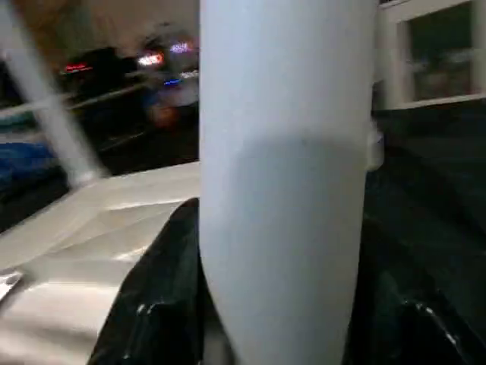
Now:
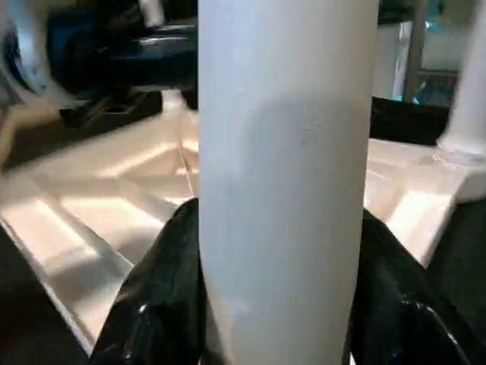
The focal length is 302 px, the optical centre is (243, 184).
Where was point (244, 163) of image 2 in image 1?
moved
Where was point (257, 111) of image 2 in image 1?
moved
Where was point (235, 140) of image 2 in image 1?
moved
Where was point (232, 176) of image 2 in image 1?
moved
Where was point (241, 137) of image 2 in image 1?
moved
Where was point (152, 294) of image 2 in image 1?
on the gripper
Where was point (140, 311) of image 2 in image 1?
on the gripper
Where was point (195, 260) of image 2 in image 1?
on the gripper
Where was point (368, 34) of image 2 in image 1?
on the gripper
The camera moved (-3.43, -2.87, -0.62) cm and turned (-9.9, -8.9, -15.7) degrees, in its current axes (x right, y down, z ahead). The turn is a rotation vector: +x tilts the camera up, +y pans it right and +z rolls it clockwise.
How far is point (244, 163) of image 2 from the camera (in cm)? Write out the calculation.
Same point in image 1: it moved, so can't triangulate
Estimated depth ≈ 6.5 cm
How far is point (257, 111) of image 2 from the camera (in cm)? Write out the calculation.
Same point in image 1: it moved, so can't triangulate
Estimated depth ≈ 6.2 cm
